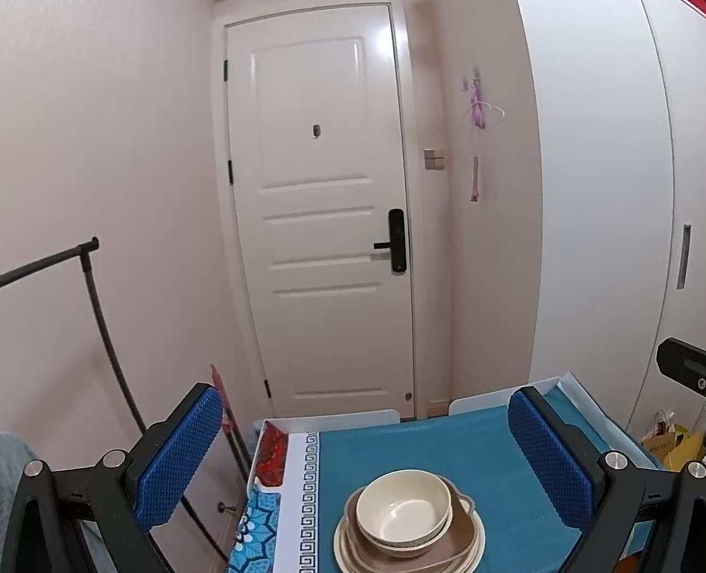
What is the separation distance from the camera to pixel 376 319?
1.51m

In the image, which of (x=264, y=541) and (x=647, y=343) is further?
(x=647, y=343)

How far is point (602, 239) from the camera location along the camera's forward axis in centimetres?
58.9

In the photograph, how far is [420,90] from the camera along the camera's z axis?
1.20 meters

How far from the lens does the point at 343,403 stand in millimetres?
1668

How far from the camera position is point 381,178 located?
1337 mm

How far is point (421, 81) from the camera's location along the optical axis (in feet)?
3.92

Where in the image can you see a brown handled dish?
(458,546)

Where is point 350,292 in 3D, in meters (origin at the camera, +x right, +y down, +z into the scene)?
(-0.010, 0.026, 1.492)

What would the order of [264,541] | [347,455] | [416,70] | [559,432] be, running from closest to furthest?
[559,432]
[264,541]
[347,455]
[416,70]

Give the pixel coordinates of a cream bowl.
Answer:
[403,510]

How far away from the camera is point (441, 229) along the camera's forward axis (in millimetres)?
1358

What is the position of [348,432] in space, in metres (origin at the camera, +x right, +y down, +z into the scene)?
(-0.012, 0.291, 0.636)

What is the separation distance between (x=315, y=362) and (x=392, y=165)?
38.48 inches

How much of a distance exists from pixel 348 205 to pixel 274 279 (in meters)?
0.47

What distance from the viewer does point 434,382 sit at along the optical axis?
1.57 meters

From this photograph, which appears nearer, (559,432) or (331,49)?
(559,432)

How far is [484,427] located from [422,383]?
99.1cm

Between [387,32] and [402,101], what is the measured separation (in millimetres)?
350
